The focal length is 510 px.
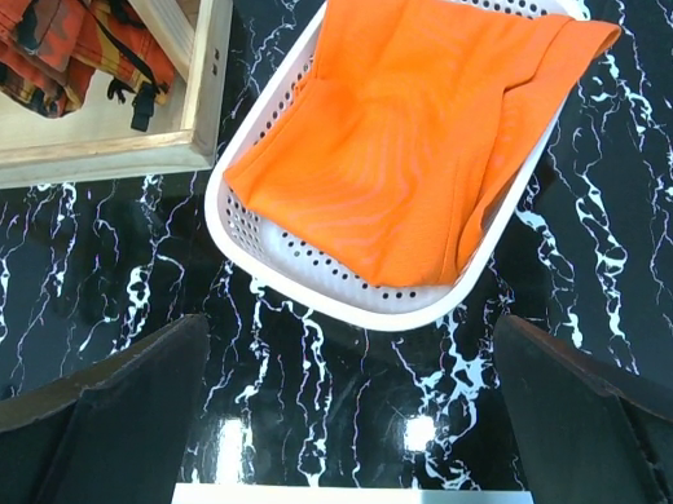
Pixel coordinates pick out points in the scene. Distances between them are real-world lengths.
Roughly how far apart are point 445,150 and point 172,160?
29.0 centimetres

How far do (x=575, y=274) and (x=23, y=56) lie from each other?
492mm

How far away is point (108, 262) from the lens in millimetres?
532

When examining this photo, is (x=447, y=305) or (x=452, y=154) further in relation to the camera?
(x=452, y=154)

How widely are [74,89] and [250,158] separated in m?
0.19

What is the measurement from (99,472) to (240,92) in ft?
1.78

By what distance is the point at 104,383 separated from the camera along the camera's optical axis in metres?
0.09

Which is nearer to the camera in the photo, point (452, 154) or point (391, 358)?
point (452, 154)

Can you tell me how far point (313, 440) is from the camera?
1.417 ft

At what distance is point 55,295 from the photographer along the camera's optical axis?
0.53 metres

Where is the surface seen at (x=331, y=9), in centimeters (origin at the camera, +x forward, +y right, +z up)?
(45.9, -0.4, 21.9)

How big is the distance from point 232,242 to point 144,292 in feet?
0.51

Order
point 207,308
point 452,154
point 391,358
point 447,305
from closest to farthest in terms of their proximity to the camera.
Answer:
point 447,305, point 452,154, point 391,358, point 207,308

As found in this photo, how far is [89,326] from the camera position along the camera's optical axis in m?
0.51

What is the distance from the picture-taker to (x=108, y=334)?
1.652 feet

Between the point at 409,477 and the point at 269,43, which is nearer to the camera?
the point at 409,477

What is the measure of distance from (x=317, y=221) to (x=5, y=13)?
26.6 centimetres

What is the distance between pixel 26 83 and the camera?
447 mm

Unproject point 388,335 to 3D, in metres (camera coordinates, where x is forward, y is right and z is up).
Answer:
(0.452, 0.047, -0.075)

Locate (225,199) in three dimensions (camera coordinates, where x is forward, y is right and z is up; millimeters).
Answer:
(444, -96, 45)

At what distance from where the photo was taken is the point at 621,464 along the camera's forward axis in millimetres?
77

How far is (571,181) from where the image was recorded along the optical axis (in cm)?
47.1

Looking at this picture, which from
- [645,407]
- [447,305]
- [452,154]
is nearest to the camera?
[645,407]
